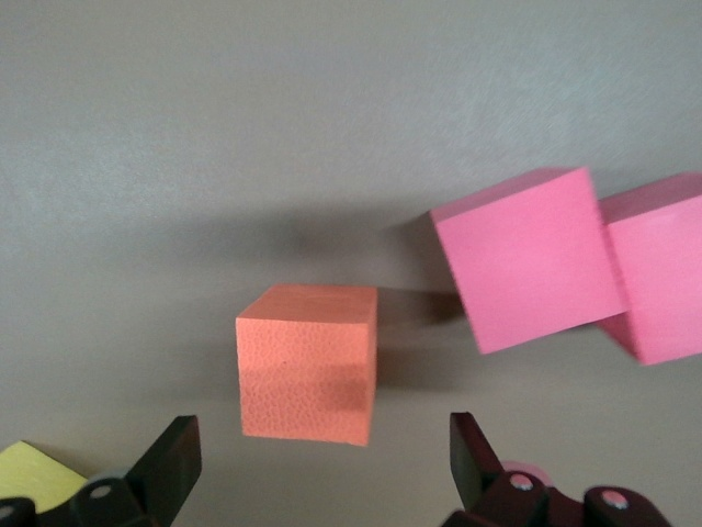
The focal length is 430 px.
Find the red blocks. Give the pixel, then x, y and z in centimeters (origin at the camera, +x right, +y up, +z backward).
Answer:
(532, 269), at (6.8, -0.2, -16.1)

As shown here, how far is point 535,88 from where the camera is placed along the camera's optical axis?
203 millimetres

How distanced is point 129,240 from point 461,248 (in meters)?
0.198

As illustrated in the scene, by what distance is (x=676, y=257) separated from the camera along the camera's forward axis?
0.499 ft

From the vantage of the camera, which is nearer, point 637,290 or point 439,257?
point 637,290

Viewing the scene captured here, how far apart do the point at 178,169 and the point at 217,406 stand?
147 millimetres

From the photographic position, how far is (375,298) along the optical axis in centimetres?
22.4

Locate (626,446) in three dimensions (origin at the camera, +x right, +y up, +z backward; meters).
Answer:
(0.151, -0.100, -0.233)

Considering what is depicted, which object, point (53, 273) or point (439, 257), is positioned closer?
point (439, 257)

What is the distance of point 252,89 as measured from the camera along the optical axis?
0.736ft

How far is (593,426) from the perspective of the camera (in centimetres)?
23.3

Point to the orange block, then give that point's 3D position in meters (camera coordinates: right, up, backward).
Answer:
[307, 363], at (-0.020, -0.042, -0.181)

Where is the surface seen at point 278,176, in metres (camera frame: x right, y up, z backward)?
(-0.041, 0.049, -0.232)

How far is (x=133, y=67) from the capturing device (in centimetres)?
23.2

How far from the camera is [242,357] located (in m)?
0.185

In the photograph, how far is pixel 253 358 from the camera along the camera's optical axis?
0.185 m

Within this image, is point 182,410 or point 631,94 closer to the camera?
point 631,94

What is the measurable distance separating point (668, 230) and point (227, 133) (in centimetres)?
20.8

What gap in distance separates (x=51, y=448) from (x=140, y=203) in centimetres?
19.5
